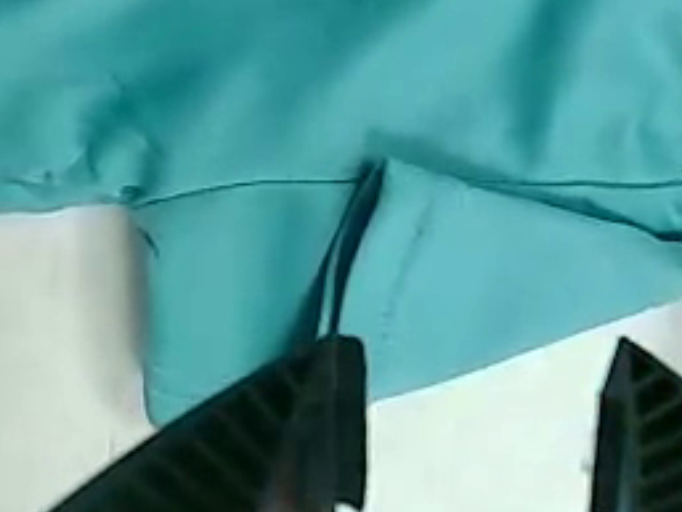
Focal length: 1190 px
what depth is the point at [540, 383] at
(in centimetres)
26.3 cm
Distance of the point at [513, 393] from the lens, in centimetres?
26.3 cm
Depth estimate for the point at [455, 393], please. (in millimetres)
264 mm
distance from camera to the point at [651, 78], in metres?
0.231 m
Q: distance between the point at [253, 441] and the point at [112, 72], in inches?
5.4 in
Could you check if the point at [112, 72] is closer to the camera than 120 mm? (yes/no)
No
